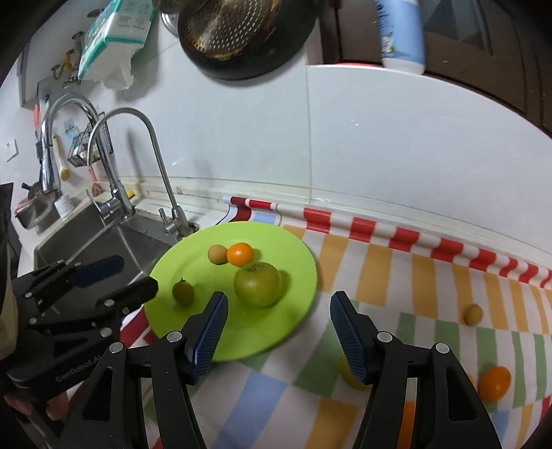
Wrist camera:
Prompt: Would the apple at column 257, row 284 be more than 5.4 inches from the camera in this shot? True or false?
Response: true

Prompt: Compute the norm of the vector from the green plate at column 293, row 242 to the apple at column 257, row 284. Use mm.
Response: Straight line: 102 millimetres.

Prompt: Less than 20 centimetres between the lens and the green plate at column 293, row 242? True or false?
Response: false

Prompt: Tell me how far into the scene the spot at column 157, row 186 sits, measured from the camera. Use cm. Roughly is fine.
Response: Looks like 49 centimetres.

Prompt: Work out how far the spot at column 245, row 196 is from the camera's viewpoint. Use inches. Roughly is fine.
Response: 14 inches.

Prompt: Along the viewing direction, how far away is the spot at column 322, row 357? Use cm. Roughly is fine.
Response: Around 18 centimetres.

